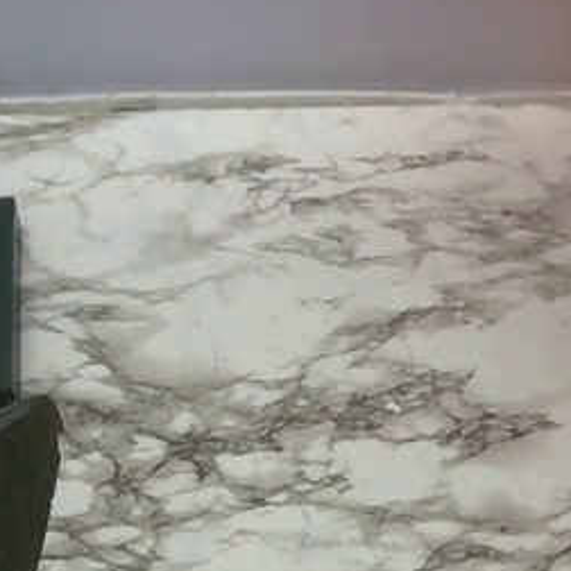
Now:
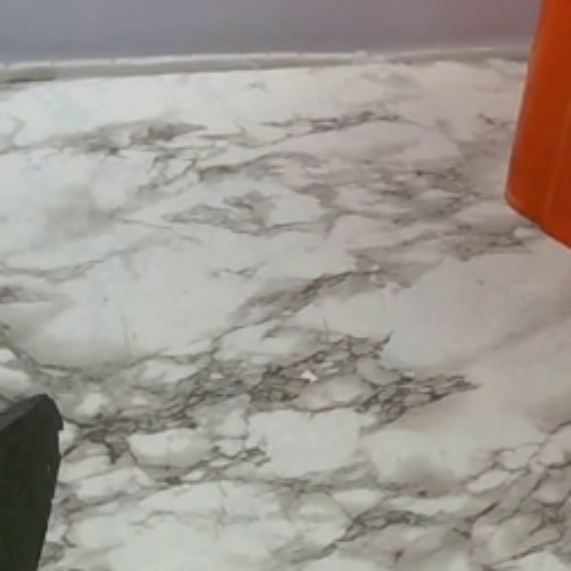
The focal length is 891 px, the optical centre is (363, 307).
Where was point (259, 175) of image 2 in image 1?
[349, 209]
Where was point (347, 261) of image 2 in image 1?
[433, 296]
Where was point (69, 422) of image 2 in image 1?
[158, 438]
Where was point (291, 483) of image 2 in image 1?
[372, 511]
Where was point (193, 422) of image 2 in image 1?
[279, 446]
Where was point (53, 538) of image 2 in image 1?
[142, 550]
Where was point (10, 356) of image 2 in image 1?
[106, 372]
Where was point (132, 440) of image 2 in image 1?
[219, 460]
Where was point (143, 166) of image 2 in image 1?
[238, 196]
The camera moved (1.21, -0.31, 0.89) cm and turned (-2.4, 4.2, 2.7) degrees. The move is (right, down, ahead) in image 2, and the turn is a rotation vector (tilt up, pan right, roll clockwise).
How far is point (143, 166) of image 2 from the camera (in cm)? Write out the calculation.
Match in image 1: (238, 196)
Lens distortion: small
With the camera's turn undone = (238, 196) rotated by (2.4, -4.2, -2.7) degrees = (164, 164)
Shift in x = 164 - 143 = 21 px
Pixels from centre = 164 - 363 = -199 px
Depth = (focal length * move right - pixels from centre * move ahead) / shift = (891 * 1.21 - (-199) * 0.89) / 21 = (1078.11 - (-177.11)) / 21 = 1255.22 / 21 = 59.8 cm
